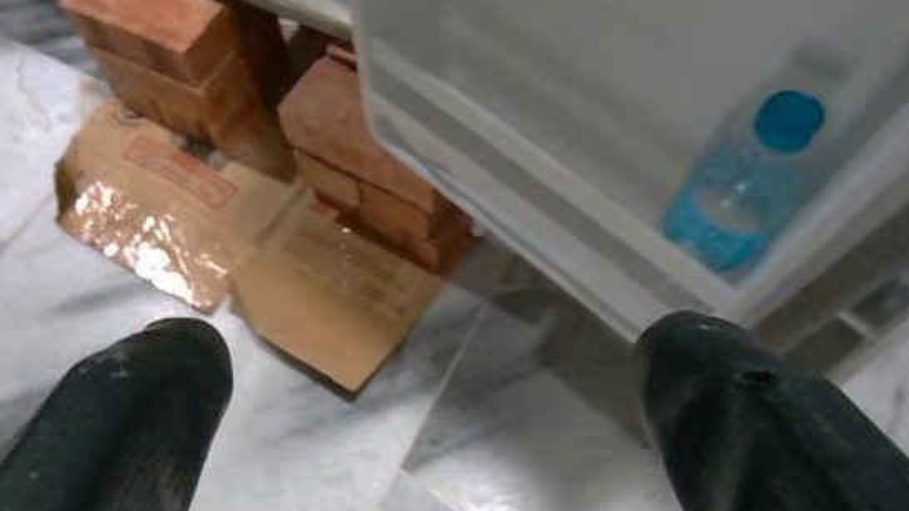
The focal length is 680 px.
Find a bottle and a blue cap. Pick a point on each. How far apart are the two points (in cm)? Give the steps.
Bottle: pixel (750, 182), depth ≈ 36.7 cm
Blue cap: pixel (791, 117), depth ≈ 33.3 cm
Gap across the image ≈ 2.5 cm
Depth gap = 36.7 - 33.3 = 3.4 cm
Distance = √(gap across the image² + depth gap²) = √(2.5² + 3.4²) = 4.2 cm
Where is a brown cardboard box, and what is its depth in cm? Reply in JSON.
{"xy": [144, 17], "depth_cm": 82.3}
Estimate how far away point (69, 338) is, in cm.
87.8
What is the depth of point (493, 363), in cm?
82.0
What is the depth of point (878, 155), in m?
0.288
